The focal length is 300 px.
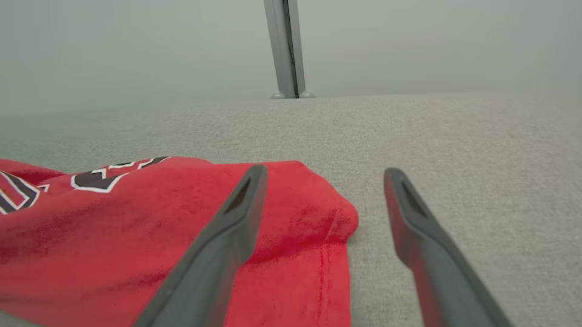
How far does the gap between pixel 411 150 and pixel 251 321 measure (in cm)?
19.4

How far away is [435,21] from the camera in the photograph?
21.40 inches

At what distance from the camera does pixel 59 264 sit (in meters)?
0.19

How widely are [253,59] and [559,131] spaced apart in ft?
1.85

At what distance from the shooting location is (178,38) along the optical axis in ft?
2.16

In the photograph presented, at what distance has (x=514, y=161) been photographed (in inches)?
9.29

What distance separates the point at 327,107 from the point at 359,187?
0.16 meters

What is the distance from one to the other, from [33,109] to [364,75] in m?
0.87

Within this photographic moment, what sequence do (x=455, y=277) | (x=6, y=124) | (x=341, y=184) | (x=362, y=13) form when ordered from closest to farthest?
(x=455, y=277), (x=341, y=184), (x=6, y=124), (x=362, y=13)

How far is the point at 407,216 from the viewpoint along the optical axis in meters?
0.08

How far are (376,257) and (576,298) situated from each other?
113 millimetres

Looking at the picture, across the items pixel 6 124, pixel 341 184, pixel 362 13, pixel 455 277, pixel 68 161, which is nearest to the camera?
pixel 455 277

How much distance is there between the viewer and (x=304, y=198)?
0.18 metres

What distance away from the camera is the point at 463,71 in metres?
0.59

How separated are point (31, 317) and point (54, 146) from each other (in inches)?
9.05

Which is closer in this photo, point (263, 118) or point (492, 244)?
point (492, 244)

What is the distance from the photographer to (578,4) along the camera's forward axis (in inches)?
18.60

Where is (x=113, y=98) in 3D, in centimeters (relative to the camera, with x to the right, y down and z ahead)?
(-43.8, -16.3, 78.3)

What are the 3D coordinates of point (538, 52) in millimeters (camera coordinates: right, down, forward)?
(505, -229, 536)

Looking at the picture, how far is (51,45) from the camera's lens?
2.367ft

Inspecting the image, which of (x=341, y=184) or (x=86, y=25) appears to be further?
(x=86, y=25)

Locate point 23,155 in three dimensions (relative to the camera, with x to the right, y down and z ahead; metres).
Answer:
(-0.290, -0.009, 0.348)

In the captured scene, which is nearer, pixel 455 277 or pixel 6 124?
pixel 455 277
